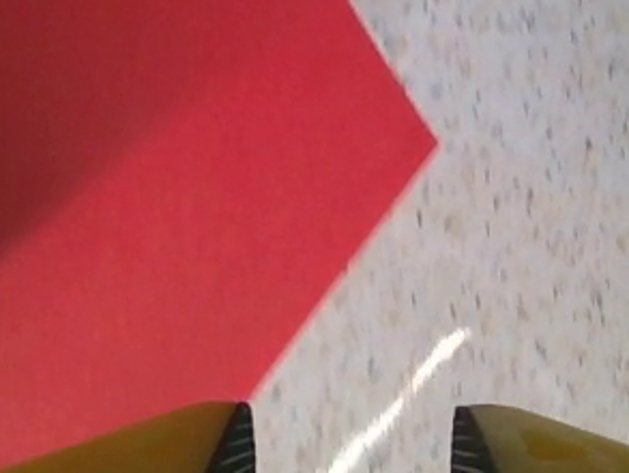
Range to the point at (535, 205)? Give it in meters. 0.199 meters
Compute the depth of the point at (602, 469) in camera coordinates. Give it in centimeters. 7.3 centimeters
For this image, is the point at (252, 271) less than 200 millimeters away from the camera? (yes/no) yes
